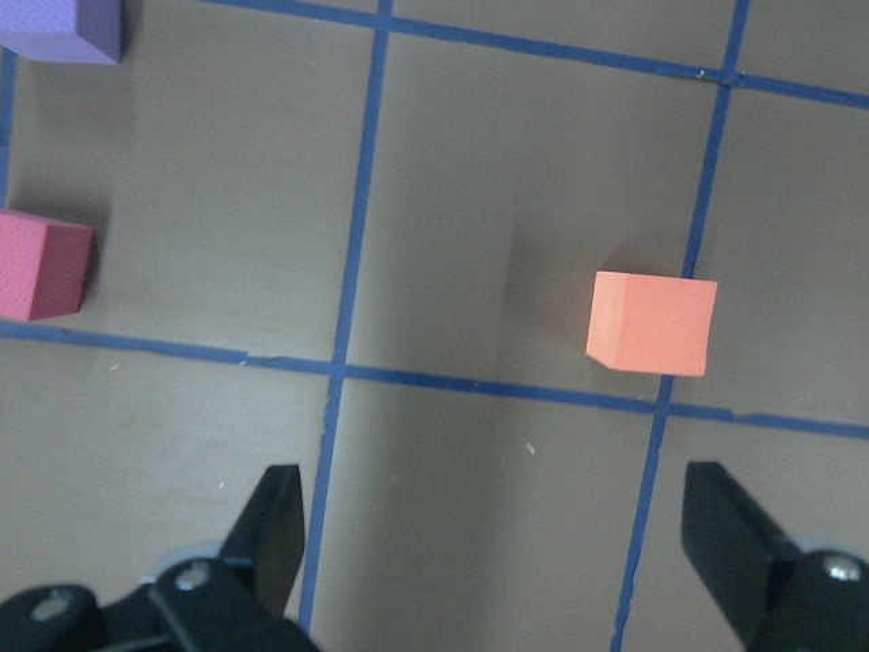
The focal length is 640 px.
Does a leftward nudge carry the pinkish-red block seen at x=44, y=251 away from the centre or toward the centre of the image?
away from the centre
Does moving the orange block seen at x=649, y=319 rightward, as the camera sees it, eat into the gap between it and the pinkish-red block seen at x=44, y=251?
no
Assuming grippers parked at each side edge of the image and the closer one picks things up, will the right gripper pick up the purple block seen at x=44, y=30?
no
After a left-right flip of the picture, where would the purple block seen at x=44, y=30 sit relative to the orange block seen at x=649, y=319: left or right?
right
